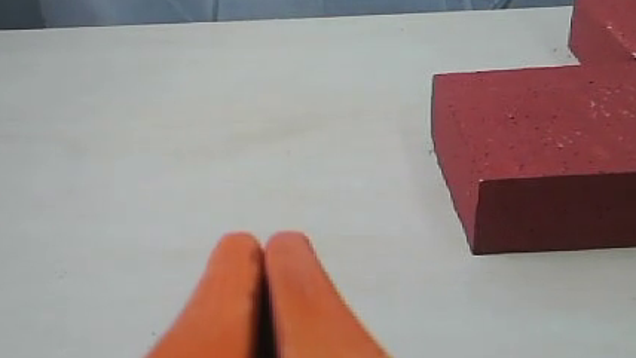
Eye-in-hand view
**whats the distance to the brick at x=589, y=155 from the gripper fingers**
31.1cm.

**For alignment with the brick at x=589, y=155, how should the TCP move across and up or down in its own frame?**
Right by 17.1cm; down by 9.0cm.

